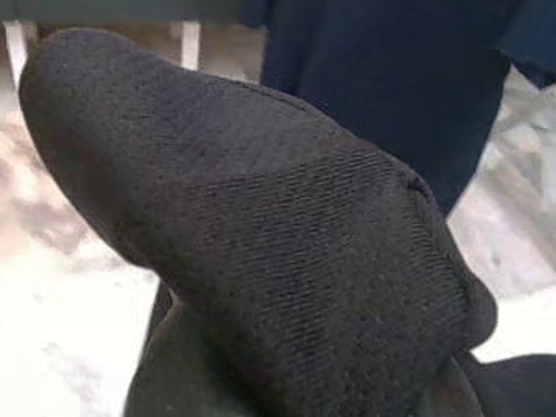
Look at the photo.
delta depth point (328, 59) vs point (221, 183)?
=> Roughly 789 mm.
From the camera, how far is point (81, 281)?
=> Roughly 1003 mm.
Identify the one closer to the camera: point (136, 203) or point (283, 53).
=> Point (136, 203).
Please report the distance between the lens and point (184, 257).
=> Roughly 65 mm.
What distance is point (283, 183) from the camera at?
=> Roughly 66 mm.
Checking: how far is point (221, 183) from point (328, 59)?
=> Roughly 818 mm.
